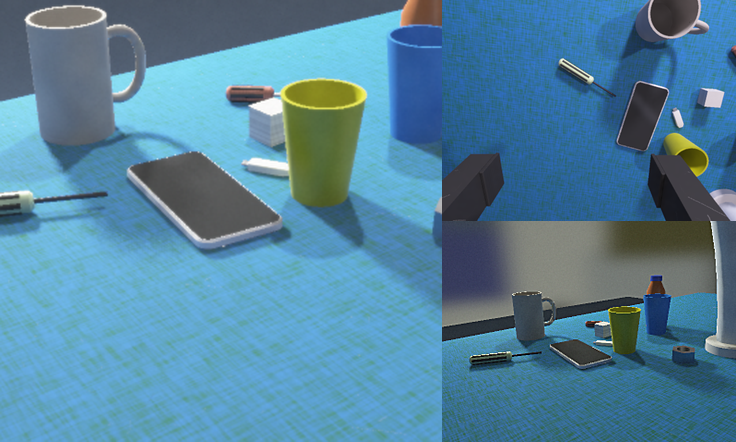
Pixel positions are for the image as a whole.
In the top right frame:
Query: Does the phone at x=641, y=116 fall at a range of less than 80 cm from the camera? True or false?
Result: true
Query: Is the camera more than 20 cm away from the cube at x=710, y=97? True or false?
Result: true
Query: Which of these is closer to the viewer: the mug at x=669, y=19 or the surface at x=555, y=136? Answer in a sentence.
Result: The mug at x=669, y=19 sits closer.
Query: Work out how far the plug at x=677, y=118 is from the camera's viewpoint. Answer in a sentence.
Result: It's roughly 42.5 cm from the lens.
